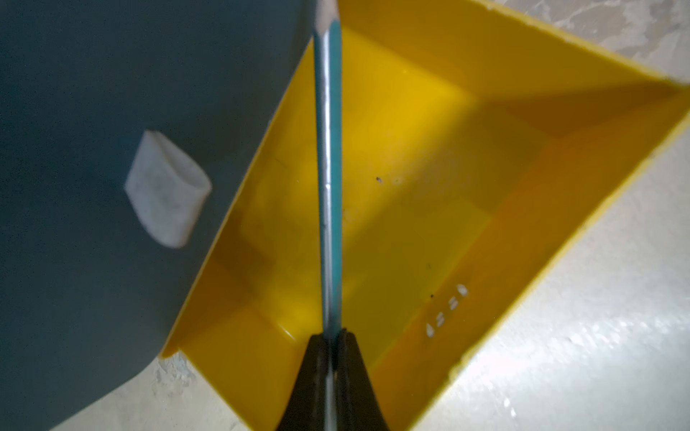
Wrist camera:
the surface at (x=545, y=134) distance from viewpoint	11.6 centimeters
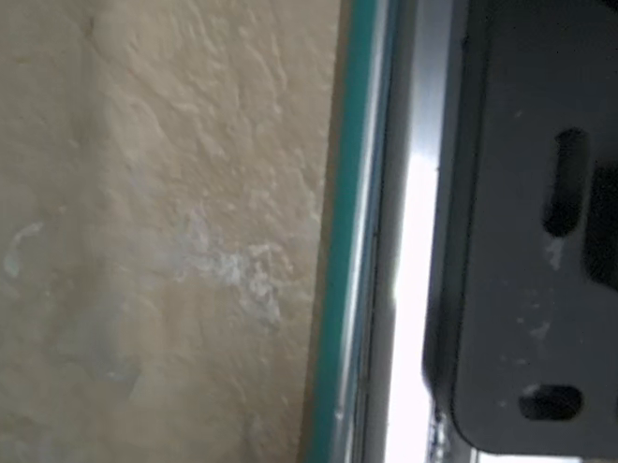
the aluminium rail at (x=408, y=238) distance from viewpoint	11.1 centimeters
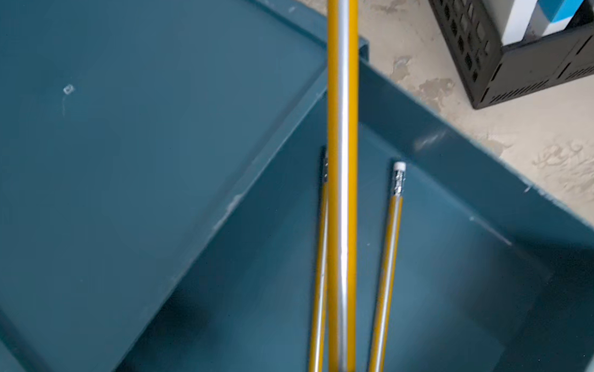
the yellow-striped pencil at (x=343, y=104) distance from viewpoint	7.7 centimeters
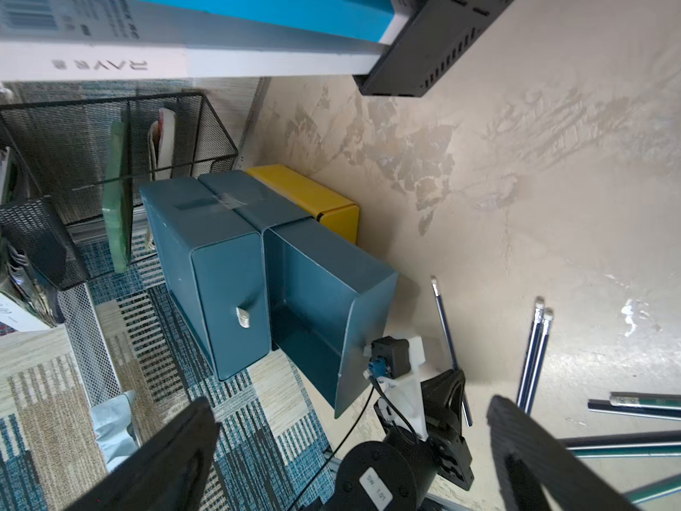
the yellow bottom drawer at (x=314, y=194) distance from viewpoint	41.3 centimeters
